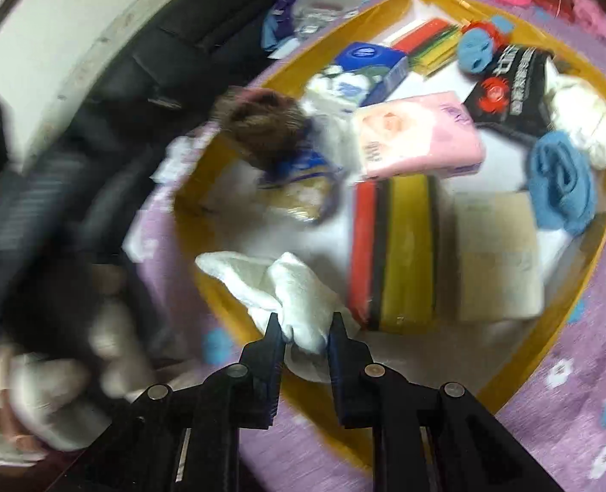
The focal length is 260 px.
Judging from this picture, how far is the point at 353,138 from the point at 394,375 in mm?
119

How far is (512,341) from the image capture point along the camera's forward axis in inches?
3.69

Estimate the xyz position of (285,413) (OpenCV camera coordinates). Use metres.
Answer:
(-0.011, 0.098, 0.133)

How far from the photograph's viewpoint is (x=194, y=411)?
0.186ft

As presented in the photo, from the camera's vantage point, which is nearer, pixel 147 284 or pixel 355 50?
pixel 355 50

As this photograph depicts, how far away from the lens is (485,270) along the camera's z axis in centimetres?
9.9

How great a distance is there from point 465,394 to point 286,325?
7.3 centimetres

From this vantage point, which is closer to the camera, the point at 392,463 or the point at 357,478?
the point at 392,463

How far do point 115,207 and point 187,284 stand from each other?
0.89m

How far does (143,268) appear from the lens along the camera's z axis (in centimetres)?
22.7

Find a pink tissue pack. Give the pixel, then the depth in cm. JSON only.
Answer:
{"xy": [416, 138], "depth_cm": 11.7}

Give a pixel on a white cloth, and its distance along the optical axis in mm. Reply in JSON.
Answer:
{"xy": [275, 288], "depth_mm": 117}

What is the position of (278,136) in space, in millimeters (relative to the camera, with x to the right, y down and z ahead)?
(-13, -56, 128)

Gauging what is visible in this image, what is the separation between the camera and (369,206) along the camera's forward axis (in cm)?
12.8

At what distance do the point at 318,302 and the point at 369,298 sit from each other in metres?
0.02

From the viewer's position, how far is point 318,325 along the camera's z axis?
10.6cm

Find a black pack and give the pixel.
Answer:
(510, 87)

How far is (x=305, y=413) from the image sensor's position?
10.6cm

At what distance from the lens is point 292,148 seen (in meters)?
0.14

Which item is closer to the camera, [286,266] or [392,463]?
[392,463]
